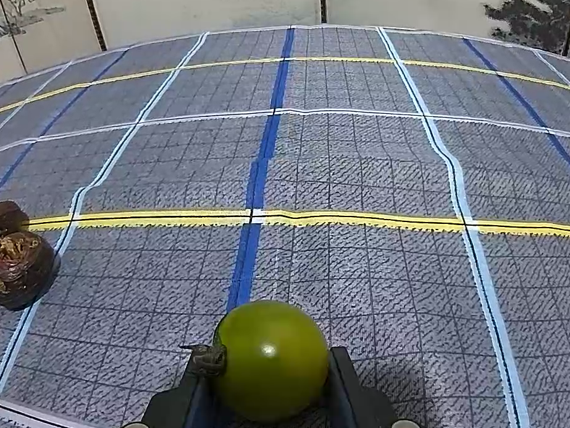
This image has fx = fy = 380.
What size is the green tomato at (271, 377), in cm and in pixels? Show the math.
Physical span ≈ 3.6 cm
Endpoints: (268, 301), (273, 423)
Span in the image = √((273 - 268)² + (423 - 301)²) = 122 px
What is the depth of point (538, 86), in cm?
26.6
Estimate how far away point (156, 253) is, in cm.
17.1
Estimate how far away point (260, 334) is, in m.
0.101
